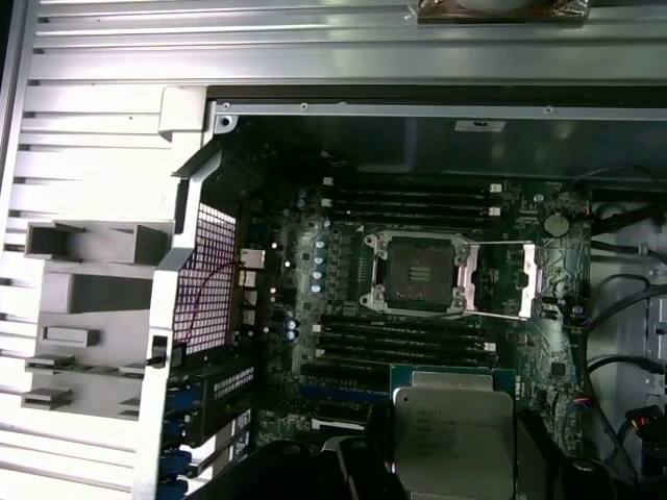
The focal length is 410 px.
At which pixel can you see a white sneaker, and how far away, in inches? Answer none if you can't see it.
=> none
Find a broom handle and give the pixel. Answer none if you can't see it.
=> none
